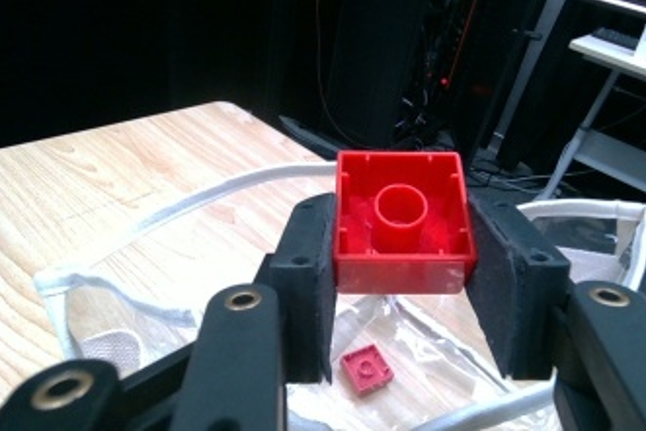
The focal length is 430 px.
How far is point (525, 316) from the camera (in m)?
0.073
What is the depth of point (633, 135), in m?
1.695
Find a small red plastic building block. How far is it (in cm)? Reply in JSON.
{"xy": [365, 367], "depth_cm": 33.3}
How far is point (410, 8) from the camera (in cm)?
143.8
